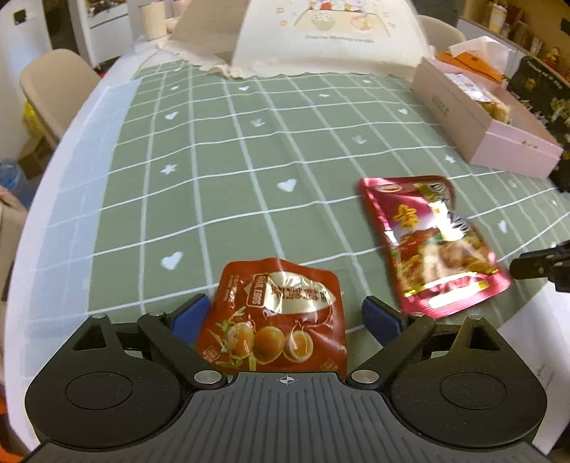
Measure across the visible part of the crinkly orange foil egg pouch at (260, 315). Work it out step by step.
Real size ≈ 7.2 cm
Endpoints: (207, 314), (344, 318)
Apparent size = √((344 − 207)² + (318 − 314)²) = 137 px
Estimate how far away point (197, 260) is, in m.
0.17
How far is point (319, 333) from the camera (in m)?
0.12
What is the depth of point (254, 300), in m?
0.13
